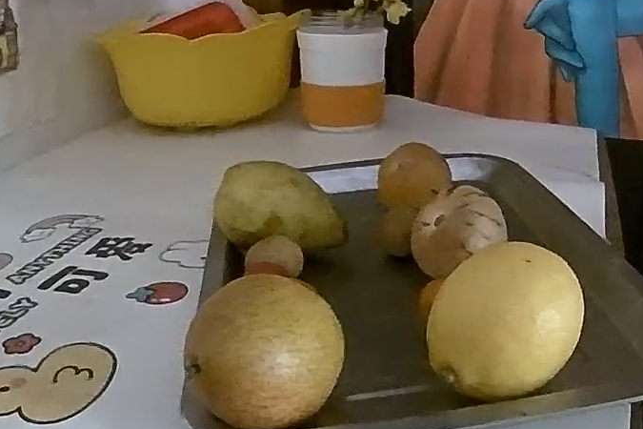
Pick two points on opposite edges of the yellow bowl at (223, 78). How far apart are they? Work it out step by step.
Physical size ≈ 16.5 cm
Opposite edges: (117, 78), (291, 68)
Size in the image = √((291 − 117)² + (78 − 68)²) = 174 px
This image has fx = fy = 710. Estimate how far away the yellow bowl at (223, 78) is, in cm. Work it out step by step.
Depth = focal length × physical size / size in the image = 710 × 16.5 / 174 = 67.3 cm
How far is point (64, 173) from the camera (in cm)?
58.1
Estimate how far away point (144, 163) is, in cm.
59.0
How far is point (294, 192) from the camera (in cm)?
37.9
